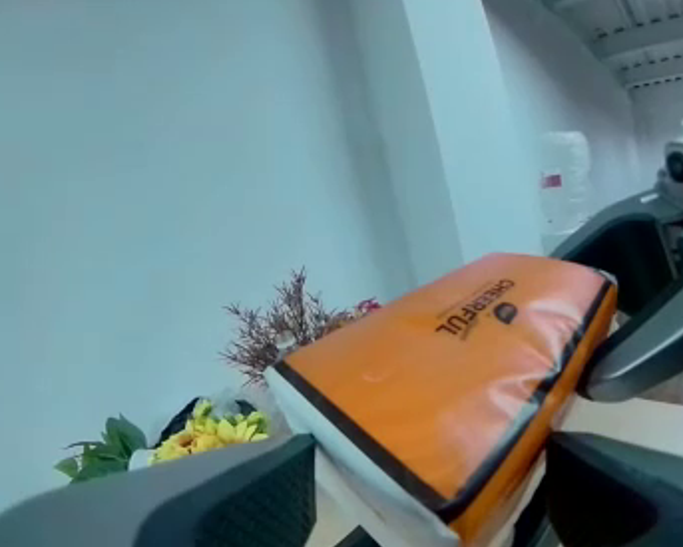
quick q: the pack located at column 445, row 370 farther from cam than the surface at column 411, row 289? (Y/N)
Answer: N
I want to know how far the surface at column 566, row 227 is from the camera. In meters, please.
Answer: roughly 1.155 meters
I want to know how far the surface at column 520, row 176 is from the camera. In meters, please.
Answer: roughly 1.036 meters
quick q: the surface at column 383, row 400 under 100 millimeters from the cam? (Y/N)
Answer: Y
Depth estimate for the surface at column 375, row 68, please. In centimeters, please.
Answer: roughly 94.9 centimeters
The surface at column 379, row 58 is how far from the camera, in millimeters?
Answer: roughly 922 millimeters
